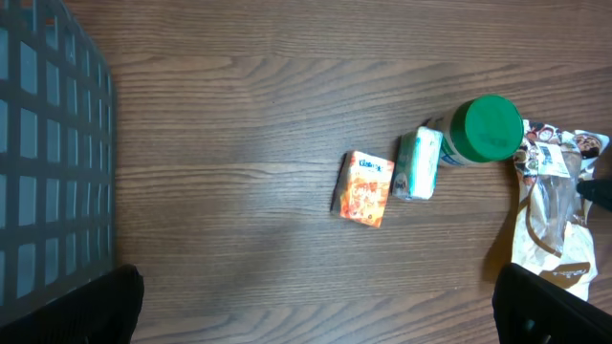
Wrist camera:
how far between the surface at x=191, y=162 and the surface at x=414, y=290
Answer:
295 mm.
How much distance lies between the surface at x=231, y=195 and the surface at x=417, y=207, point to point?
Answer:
218 mm.
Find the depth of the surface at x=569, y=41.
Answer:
424 mm.
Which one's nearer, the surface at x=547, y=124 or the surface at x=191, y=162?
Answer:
The surface at x=191, y=162.
